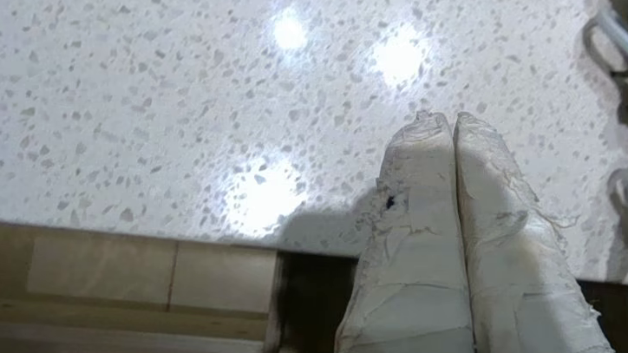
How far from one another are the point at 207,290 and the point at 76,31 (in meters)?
0.610

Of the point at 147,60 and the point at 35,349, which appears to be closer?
the point at 147,60

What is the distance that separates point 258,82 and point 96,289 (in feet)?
2.116

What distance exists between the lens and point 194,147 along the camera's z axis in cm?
24.4

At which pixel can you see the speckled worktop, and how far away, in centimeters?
[105,77], 24.5 centimeters

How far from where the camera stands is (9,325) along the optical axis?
2.560ft

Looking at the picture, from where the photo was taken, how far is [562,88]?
25.4 centimetres

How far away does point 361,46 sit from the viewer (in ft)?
0.825

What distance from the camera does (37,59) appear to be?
0.245 meters

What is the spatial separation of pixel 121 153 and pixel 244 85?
0.056m

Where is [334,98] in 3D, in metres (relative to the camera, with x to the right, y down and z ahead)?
(0.010, -0.034, 0.248)

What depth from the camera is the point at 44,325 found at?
2.568ft

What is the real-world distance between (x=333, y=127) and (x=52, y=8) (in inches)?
4.89

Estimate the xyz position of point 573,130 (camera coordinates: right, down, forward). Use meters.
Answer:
(0.124, -0.022, 0.252)

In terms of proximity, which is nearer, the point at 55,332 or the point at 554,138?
the point at 554,138

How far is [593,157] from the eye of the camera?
0.823ft

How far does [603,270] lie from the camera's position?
0.245 metres

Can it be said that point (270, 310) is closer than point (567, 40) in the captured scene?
No
